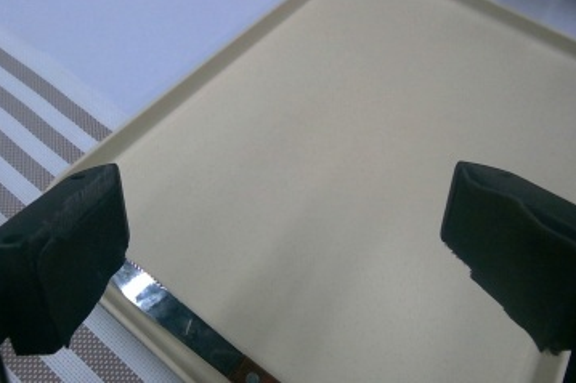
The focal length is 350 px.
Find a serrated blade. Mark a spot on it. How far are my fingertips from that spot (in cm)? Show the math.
Where the fingertips would meet: at (291, 197), depth ≈ 11.2 cm
Serrated blade: at (159, 306), depth ≈ 18.2 cm
Forward = object depth - fingertip depth = 18.2 - 11.2 = 7.0 cm
Right of the fingertips ≈ -6.2 cm
Down from the fingertips ≈ 5.9 cm
Total distance = √(forward² + right² + down²) = √(7.0² + (-6.2)² + 5.9²) = 11.1 cm
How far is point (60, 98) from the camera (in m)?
0.25
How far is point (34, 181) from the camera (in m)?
0.21
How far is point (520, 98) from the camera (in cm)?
27.9
